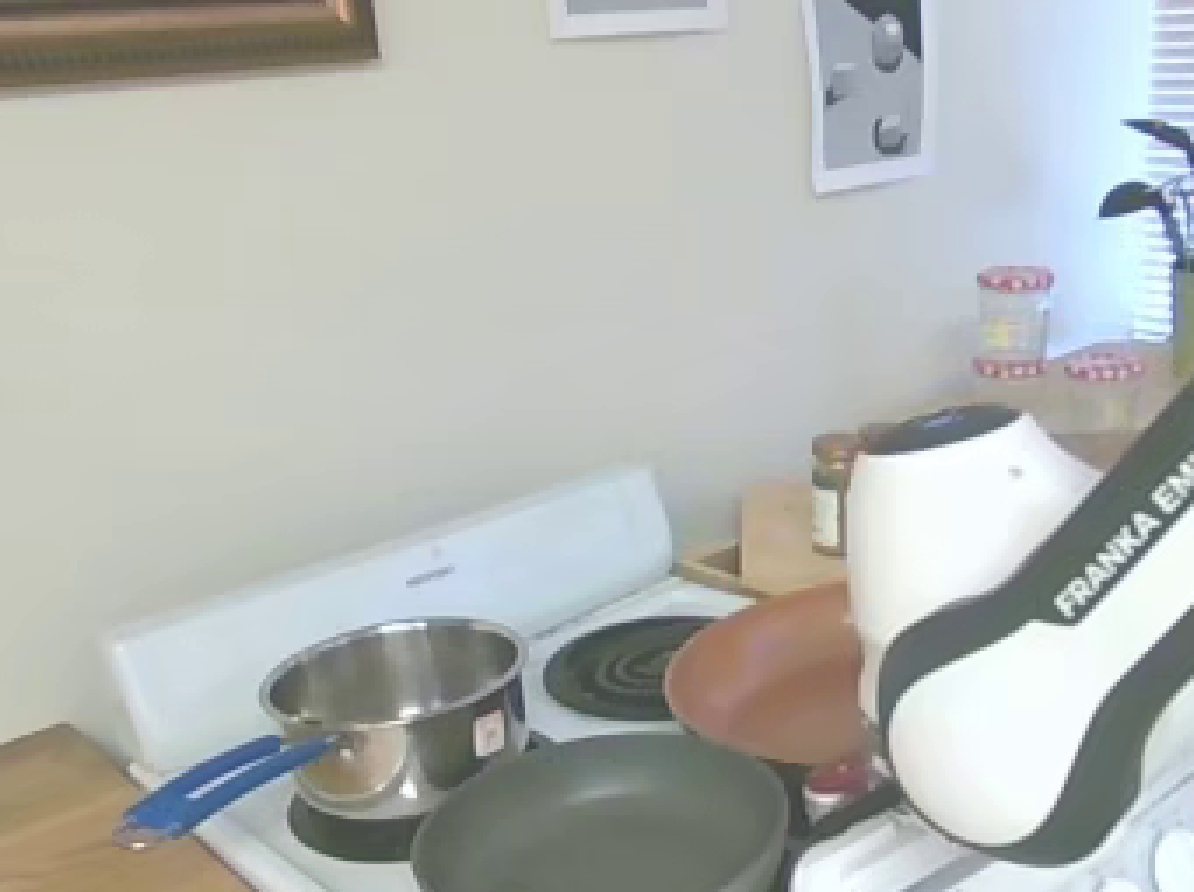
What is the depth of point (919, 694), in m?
0.470
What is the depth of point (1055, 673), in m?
0.437
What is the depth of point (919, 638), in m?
0.476
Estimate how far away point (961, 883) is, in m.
0.633
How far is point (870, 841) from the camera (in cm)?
60.6
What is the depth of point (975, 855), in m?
0.637
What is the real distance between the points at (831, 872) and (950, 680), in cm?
16.4
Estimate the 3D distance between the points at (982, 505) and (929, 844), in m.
0.163
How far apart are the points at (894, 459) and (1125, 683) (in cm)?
16.3
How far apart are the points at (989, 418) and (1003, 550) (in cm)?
5.4
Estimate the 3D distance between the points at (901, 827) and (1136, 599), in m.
0.226
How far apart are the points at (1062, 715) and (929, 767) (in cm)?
5.3
